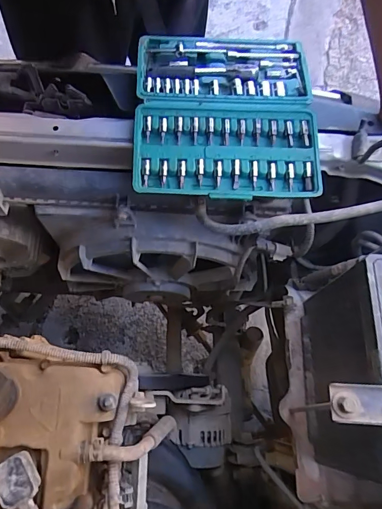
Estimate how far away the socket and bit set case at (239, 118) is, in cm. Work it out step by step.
Edge pixels: (134, 118), (316, 118)
Real size ≈ 24.0 cm
Apparent size = 316 - 134 = 182 px
Focal length ≈ 390 px
Distance = focal length · real size / apparent size = 390 · 24.0 / 182 = 51.4 cm
